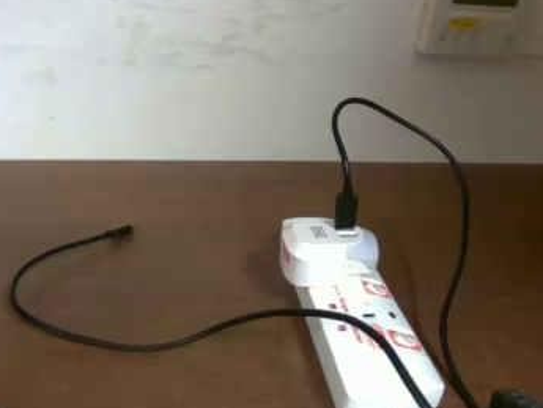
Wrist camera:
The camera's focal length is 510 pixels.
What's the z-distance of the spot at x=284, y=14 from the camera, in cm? roughly 56 cm
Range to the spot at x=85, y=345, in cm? roughly 33 cm
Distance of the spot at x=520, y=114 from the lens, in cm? roughly 68 cm
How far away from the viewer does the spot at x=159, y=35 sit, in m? roughly 0.55 m
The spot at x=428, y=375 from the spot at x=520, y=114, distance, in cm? roughly 49 cm
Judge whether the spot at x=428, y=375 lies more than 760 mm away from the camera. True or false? false
